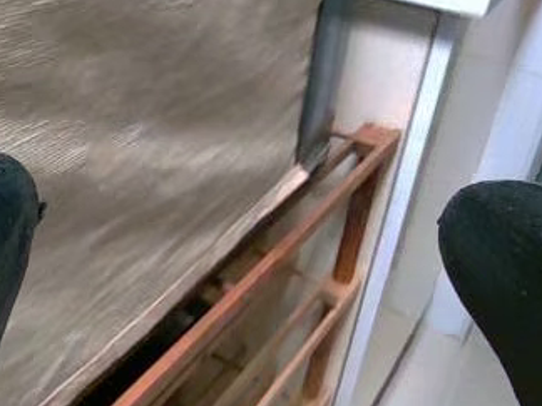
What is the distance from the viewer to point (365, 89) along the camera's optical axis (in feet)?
2.179

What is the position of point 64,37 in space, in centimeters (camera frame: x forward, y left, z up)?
(23.9, 7.7, 6.1)

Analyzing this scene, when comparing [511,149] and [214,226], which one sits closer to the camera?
[214,226]

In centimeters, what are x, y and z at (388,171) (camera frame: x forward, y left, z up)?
(68.1, -11.4, 3.2)

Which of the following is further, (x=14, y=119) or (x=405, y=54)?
(x=405, y=54)

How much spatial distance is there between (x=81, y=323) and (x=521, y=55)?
830 mm

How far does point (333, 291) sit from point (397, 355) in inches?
15.77

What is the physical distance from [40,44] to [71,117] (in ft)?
0.118

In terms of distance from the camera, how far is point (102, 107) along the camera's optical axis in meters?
0.273

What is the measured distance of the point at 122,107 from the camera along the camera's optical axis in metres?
0.284

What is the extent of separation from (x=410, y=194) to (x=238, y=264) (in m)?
0.271

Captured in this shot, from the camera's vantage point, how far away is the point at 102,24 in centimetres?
25.4

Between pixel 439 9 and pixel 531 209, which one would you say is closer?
pixel 531 209

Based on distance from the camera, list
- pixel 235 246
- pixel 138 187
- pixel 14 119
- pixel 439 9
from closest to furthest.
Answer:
pixel 14 119 → pixel 138 187 → pixel 235 246 → pixel 439 9

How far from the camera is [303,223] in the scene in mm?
545

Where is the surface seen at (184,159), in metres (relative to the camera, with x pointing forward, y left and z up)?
(0.348, 0.045, 0.023)

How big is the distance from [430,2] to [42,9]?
0.444 meters

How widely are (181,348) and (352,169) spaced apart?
0.304 m

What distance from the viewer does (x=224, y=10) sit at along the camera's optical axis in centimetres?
32.4

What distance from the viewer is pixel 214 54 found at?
0.332 meters

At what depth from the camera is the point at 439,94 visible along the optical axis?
644 mm

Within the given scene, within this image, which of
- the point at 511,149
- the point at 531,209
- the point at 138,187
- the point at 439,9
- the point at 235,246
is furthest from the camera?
the point at 511,149

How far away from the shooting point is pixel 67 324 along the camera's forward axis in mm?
309
